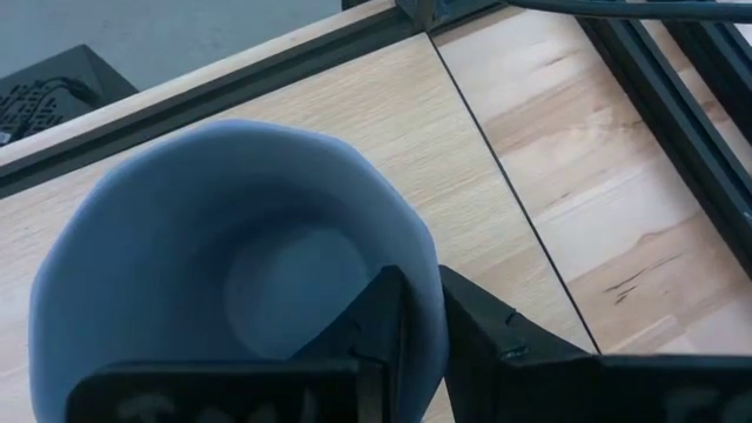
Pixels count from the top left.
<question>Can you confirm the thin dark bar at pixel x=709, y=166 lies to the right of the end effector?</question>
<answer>Yep</answer>
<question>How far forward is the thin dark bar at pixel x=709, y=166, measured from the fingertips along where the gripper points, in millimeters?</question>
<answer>127 mm</answer>
